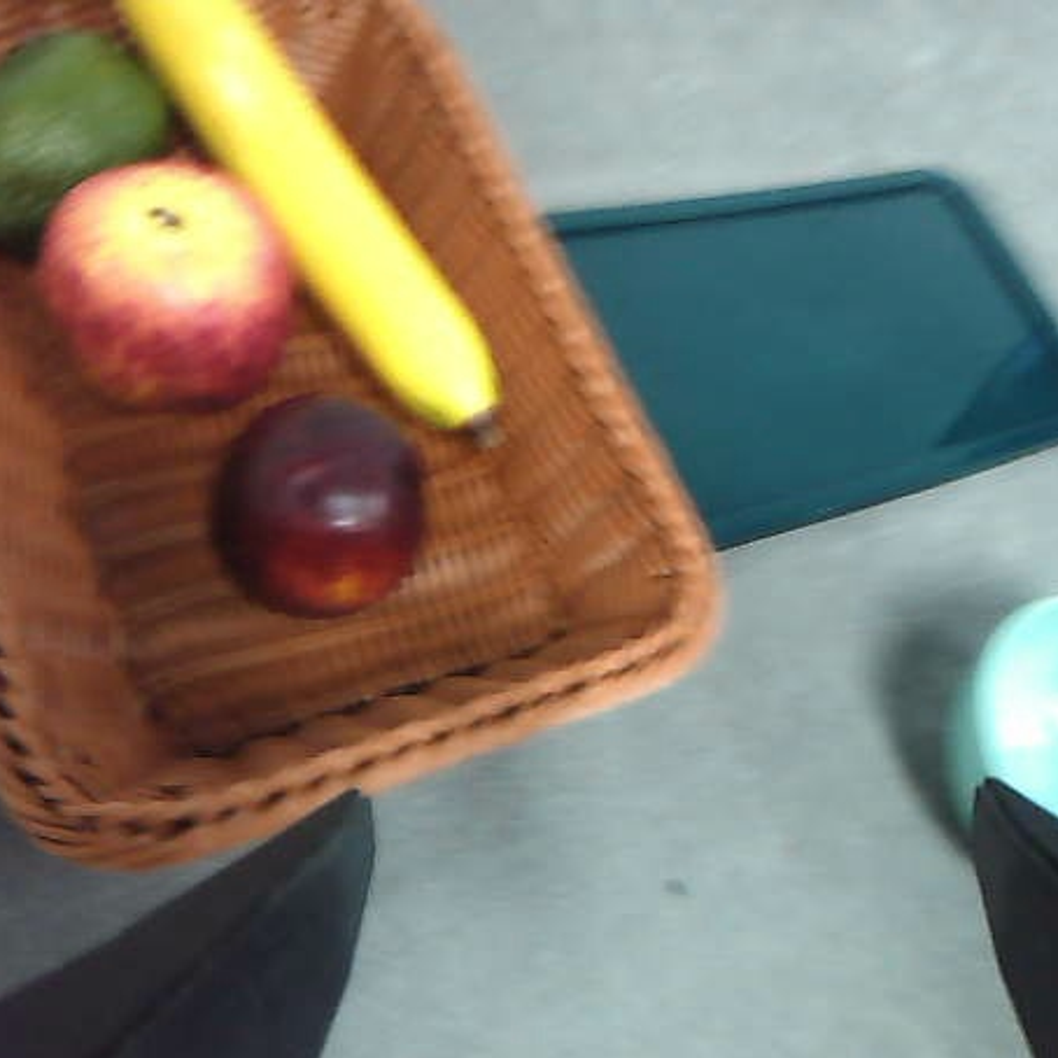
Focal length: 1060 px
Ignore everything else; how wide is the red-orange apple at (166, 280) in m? 0.068
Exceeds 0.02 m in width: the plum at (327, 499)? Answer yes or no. yes
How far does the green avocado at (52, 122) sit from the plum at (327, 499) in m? 0.152
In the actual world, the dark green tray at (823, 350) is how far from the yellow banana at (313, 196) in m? 0.223
